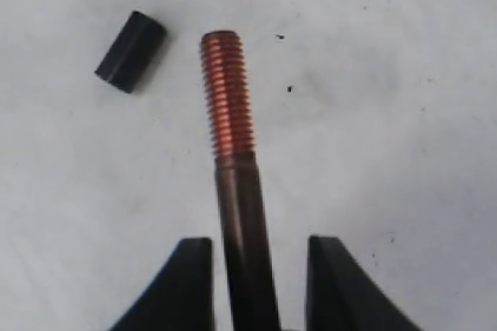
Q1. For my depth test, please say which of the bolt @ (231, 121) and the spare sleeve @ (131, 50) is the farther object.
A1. Probably the spare sleeve.

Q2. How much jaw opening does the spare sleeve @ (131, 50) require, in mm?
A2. Looks like 18 millimeters.

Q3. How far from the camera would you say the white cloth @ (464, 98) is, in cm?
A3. 25.9 centimeters or so.

